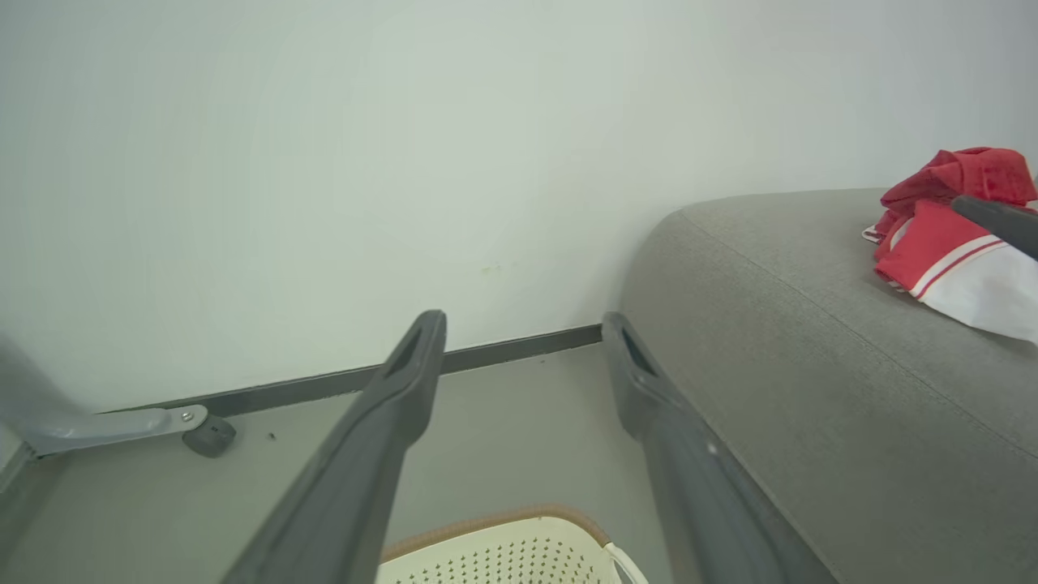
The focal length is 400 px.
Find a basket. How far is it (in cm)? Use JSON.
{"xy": [531, 546], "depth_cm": 42.9}
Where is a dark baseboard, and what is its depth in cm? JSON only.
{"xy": [257, 398], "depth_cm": 62.6}
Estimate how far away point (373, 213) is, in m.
0.529
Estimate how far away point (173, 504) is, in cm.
50.7
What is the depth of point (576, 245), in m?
0.677
